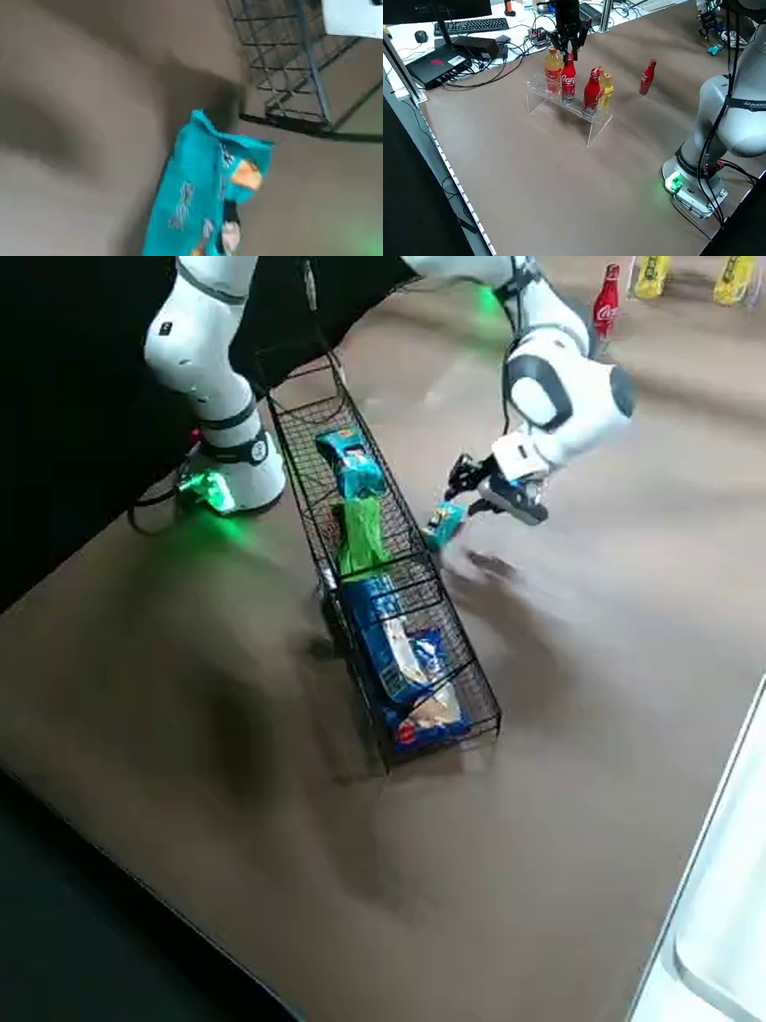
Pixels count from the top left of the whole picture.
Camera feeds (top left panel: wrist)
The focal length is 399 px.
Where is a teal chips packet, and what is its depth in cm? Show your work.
Location: (199, 224)
Edges: (150, 214), (238, 243)
Size in the image = sqrt((238 - 150)**2 + (243 - 214)**2) = 93 px
Physical size ~ 4.9 cm
Distance from the camera = focal length * physical size / size in the image = 399 * 4.9 / 93 = 21.0 cm
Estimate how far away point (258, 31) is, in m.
0.219
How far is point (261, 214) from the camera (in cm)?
27.2
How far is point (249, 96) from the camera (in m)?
0.239
